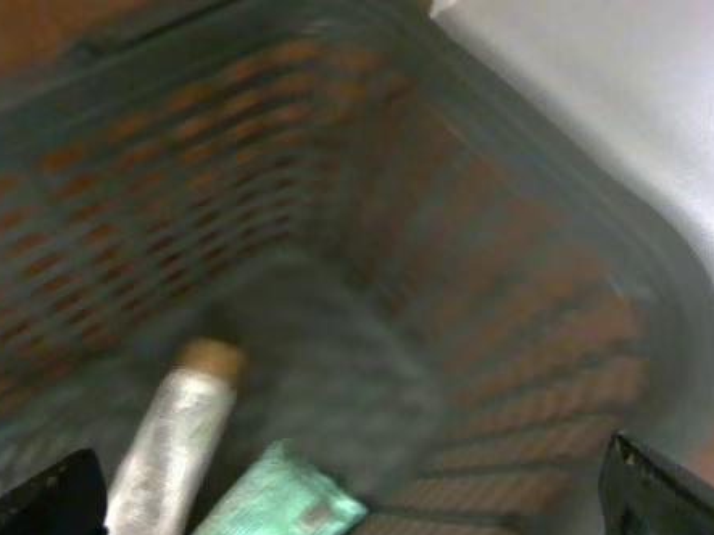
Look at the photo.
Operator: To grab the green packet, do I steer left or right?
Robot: left
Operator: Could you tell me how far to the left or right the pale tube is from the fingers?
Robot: left: 4.3 inches
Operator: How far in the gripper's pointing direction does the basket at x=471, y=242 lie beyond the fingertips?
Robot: around 9.3 inches
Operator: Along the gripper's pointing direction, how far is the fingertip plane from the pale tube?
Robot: around 7.3 inches
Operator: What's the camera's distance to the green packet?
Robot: around 13.9 inches
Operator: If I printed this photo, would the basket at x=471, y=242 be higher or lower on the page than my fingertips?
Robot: higher
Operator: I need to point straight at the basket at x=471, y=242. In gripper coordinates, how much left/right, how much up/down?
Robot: right: 3.2 inches, down: 1.7 inches
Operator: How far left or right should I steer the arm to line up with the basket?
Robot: right: 3.2 inches
